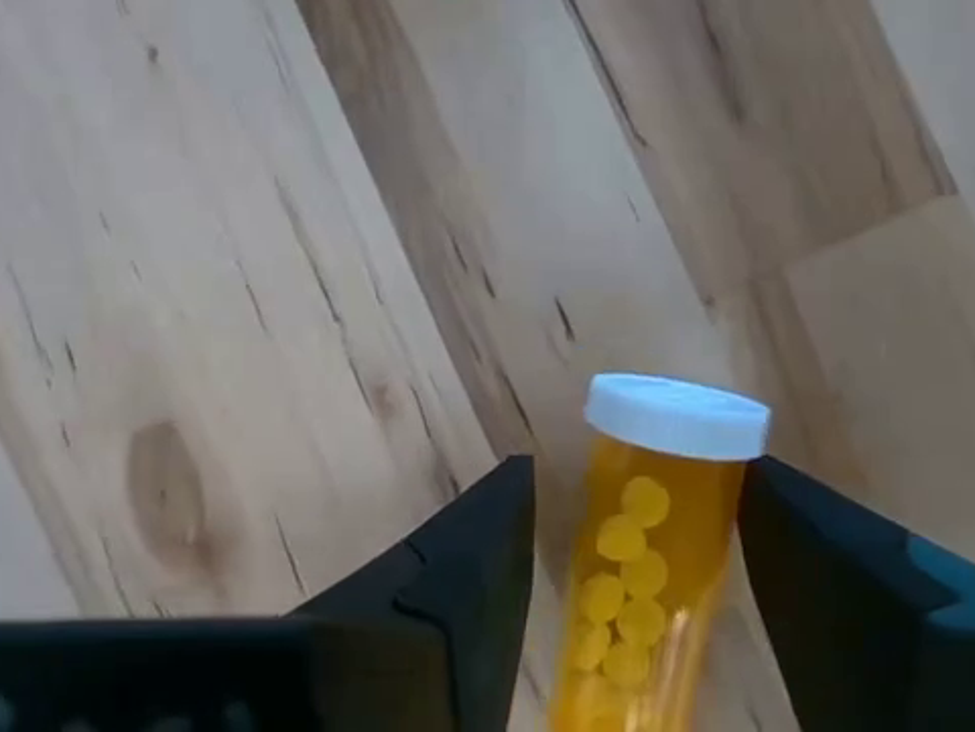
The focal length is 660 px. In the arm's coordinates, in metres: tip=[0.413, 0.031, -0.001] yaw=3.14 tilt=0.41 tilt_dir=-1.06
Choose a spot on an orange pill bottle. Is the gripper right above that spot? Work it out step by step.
Orange pill bottle: pixel (636, 547)
Going straight down, the gripper lands at: (648, 480)
Offset right in the picture ≈ 0.000 m
Offset up in the picture ≈ -0.006 m
Picture right, in the arm's axes = (cos(yaw), sin(yaw)) = (cos(3.14), sin(3.14)) = (-1.000, 0.002)
Picture up, in the arm's axes = (-sin(yaw), cos(yaw)) = (-0.002, -1.000)
Move = offset right × picture right + offset up × picture up = 0.000 × (-1.000, 0.002) + (-0.006) × (-0.002, -1.000) = (0.000, 0.006) m
New position = tip + move = (0.413, 0.031) + (0.000, 0.006) = (0.413, 0.037) m
Distance to move = √(0.000² + 0.006²) = 0.006 m
Lined up (within 0.02 m)? 0.006 < 0.02, so yes
